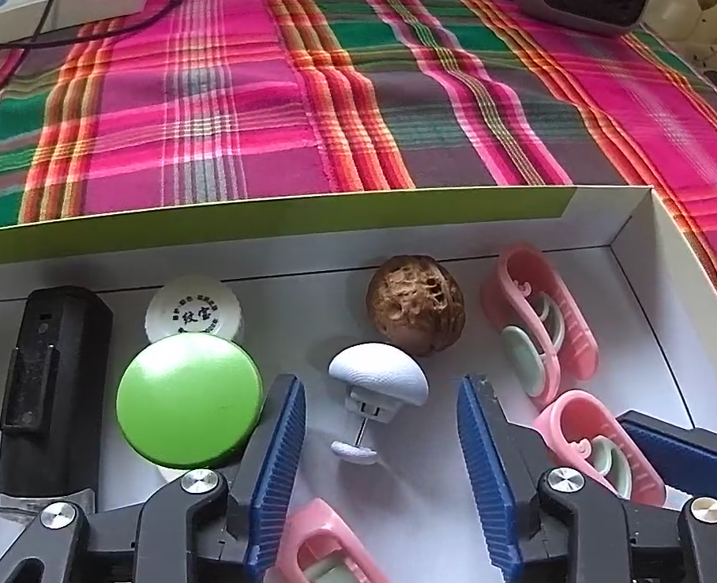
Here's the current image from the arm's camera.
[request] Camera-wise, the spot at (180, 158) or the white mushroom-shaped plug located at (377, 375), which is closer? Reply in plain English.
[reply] The white mushroom-shaped plug located at (377, 375) is closer to the camera.
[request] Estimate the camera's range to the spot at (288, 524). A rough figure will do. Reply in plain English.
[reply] 10cm or so.
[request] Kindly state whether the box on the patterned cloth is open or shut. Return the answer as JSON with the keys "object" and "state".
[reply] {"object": "box", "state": "open"}
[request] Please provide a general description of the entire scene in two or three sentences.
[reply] A shallow box with a white interior rests on a brightly coloured striped and checked cloth. It holds a walnut, several pink clips, a white mushroom-shaped item, a round green object, a round white object with dark printed characters and a black elongated device. Dark grey gripper fingers with ribbed blue pads extend into view from the bottom of the image.
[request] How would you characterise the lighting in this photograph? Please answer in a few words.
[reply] Fairly soft and even, adequately bright.
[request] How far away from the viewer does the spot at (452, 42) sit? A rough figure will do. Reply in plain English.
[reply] Its depth is about 26cm.
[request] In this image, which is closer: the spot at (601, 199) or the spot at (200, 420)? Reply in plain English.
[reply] The closer one is the spot at (200, 420).
